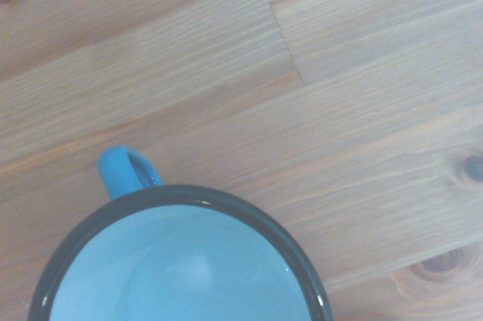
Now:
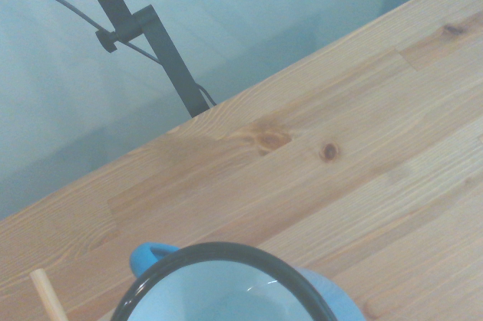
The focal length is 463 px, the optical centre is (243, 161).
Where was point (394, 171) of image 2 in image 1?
[106, 45]
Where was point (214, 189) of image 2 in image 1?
out of view
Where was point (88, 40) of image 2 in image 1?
out of view
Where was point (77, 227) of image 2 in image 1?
out of view
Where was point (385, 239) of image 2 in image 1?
[50, 171]
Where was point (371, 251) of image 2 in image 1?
[21, 189]
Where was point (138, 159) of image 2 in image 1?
out of view
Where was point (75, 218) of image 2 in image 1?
out of view
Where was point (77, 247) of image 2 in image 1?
out of view
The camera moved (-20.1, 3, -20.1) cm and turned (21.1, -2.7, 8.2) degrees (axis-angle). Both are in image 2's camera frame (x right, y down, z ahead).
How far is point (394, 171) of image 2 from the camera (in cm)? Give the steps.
Match in image 1: (106, 45)
Lens distortion: small
Corrected for the turn = (106, 45) rotated by (-21.1, 2.7, -8.2) degrees = (129, 237)
Shift in x = 129 − 394 = -265 px
Pixels from centre = 129 − 243 = -114 px
Depth = (focal length × move right − pixels from centre × move ahead) / shift = (463 × (-20.1) − (-114) × (-20.1)) / (-265) = (-9306.3 − 2291.4) / (-265) = -11597.7 / (-265) = 43.8 cm
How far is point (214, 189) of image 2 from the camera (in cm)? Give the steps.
Match in image 1: out of view, so can't triangulate
Depth by eye ≈ 46.8 cm
